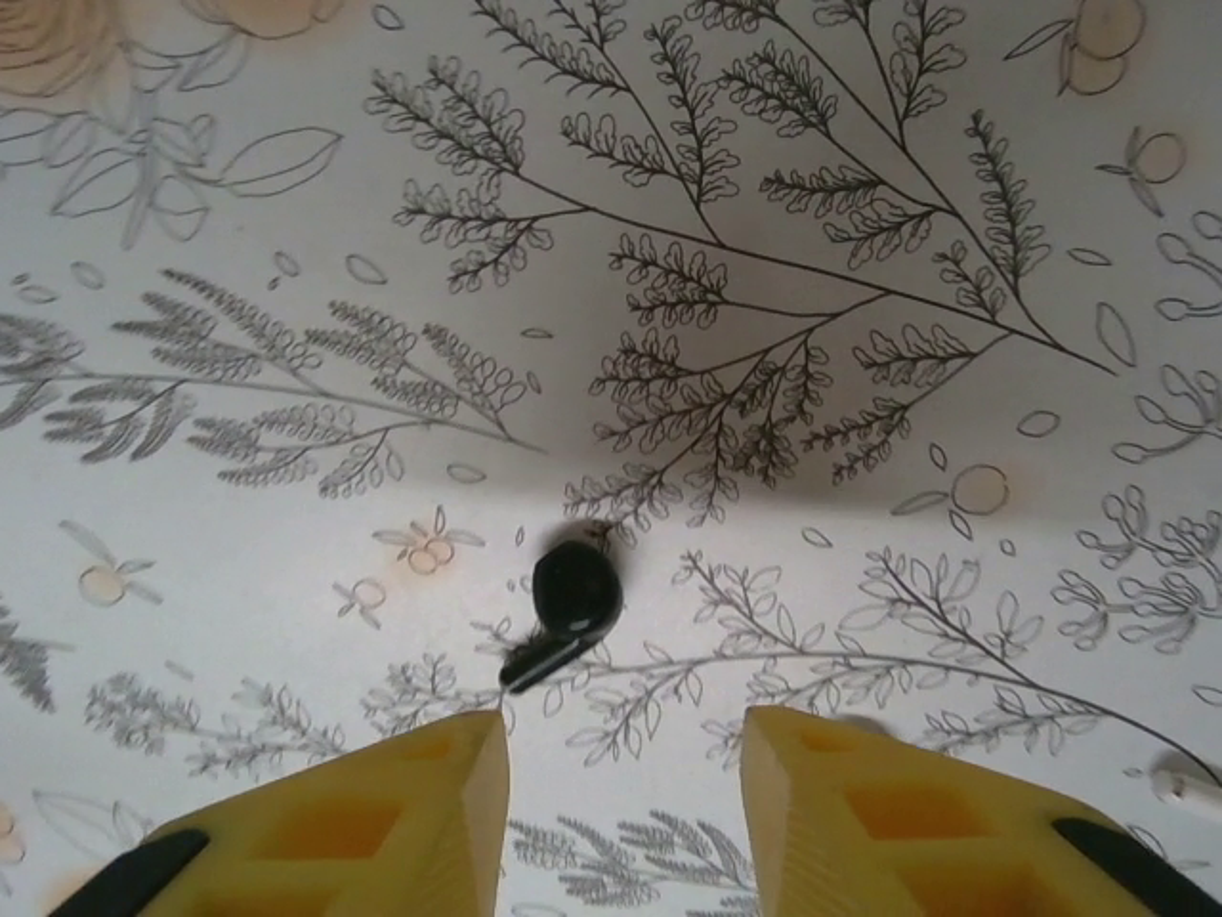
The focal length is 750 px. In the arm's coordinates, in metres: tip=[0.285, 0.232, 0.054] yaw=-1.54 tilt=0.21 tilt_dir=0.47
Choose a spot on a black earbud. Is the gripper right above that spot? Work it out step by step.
Black earbud: pixel (571, 589)
Where the gripper would land: (642, 600)
Offset right in the picture ≈ -0.012 m
Offset up in the picture ≈ 0.005 m
Picture right, in the arm's axes = (cos(yaw), sin(yaw)) = (cos(-1.54), sin(-1.54)) = (0.031, -1.000)
Picture up, in the arm's axes = (-sin(yaw), cos(yaw)) = (1.000, 0.031)
Move = offset right * picture right + offset up * picture up = -0.012 * (0.031, -1.000) + 0.005 * (1.000, 0.031) = (0.005, 0.012) m
Goal = tip + move = (0.285, 0.232) + (0.005, 0.012) = (0.290, 0.244) m
Distance to move = sqrt(0.005^2 + 0.012^2) = 0.013 m
Lined up (within 0.02 m)? 0.013 < 0.02, so yes
